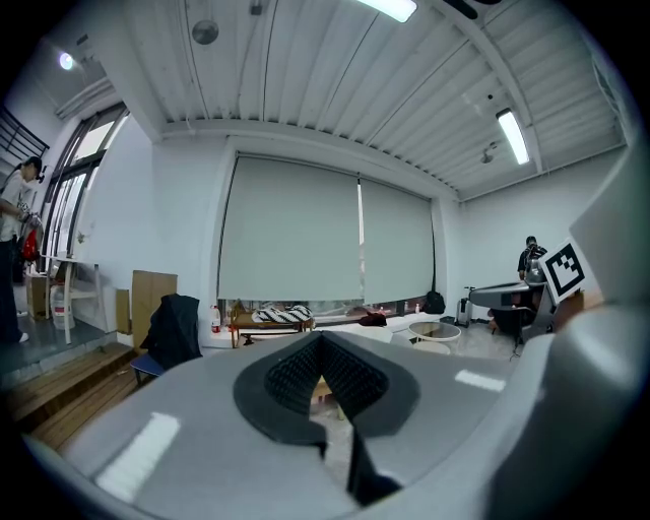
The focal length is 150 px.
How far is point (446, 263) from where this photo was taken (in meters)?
2.338

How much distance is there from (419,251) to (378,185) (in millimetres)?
1353

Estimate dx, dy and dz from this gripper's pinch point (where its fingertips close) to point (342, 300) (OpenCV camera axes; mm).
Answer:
(286, 501, 1755)

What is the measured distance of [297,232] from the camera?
5.816 ft

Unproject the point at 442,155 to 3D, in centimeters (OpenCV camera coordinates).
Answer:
(196.2, -160.3, 178.4)

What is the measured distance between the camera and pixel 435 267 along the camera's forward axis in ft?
8.292

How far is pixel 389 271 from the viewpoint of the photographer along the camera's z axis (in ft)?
7.007

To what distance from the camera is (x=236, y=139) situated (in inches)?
57.23

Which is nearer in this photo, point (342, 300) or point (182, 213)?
point (182, 213)

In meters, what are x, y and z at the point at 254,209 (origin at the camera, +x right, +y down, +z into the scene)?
(-0.747, -0.536, 1.647)

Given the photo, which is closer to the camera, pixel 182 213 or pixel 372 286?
pixel 182 213

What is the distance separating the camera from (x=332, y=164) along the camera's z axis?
1.982 metres

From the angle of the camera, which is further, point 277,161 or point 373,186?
point 373,186

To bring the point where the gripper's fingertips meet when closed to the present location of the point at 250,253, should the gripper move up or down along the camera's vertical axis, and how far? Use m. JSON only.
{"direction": "up", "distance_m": 0.083}

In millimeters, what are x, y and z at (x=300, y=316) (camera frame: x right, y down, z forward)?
(-159, 499, 1207)

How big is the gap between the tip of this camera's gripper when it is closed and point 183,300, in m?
1.389

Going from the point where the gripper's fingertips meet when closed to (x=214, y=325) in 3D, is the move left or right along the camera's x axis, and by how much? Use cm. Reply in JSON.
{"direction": "left", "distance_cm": 104.2}

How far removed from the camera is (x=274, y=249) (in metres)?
1.677

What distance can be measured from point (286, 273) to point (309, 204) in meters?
0.891

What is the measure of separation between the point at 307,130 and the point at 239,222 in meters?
1.444

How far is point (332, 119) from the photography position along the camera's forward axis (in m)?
1.515

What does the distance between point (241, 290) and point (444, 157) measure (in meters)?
3.500

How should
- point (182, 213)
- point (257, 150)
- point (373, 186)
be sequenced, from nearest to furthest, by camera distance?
point (182, 213), point (257, 150), point (373, 186)

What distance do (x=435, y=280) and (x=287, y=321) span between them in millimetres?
2822

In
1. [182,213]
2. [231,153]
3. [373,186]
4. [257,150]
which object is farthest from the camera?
[373,186]

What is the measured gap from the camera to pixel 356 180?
83.36 inches

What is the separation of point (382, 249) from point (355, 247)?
45.3cm
